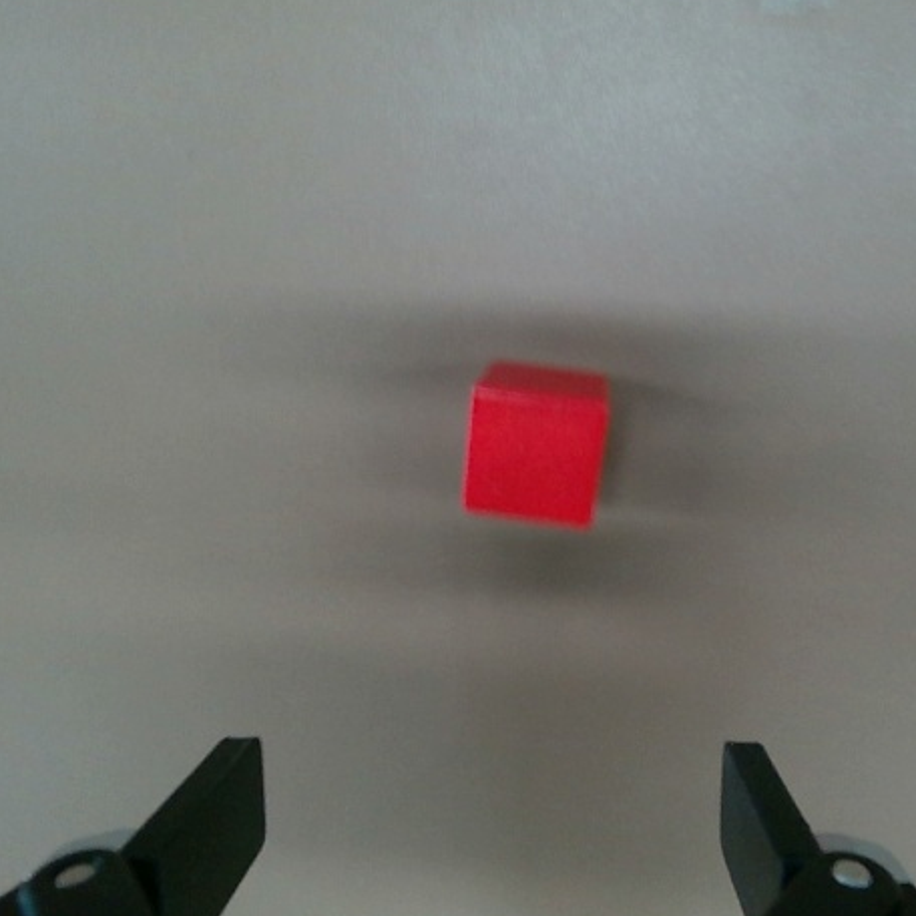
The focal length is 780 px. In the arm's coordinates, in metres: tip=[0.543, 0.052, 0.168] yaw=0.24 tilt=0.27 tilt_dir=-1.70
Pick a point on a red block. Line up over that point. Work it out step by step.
Red block: pixel (541, 444)
Where the gripper would land: (550, 515)
Error right in the image: about -0.003 m
Error up in the image: about 0.027 m
Image right, in the arm's axes = (cos(yaw), sin(yaw)) = (cos(0.24), sin(0.24)) = (0.971, 0.238)
Image up, in the arm's axes = (-sin(yaw), cos(yaw)) = (-0.238, 0.971)
Move = error right * image right + error up * image up = -0.003 * (0.971, 0.238) + 0.027 * (-0.238, 0.971) = (-0.009, 0.026) m
New position = tip + move = (0.543, 0.052) + (-0.009, 0.026) = (0.534, 0.078) m
Distance to move = sqrt((-0.009)^2 + 0.026^2) = 0.028 m
Lined up before moving (within 0.02 m)? 0.028 >= 0.02, so no
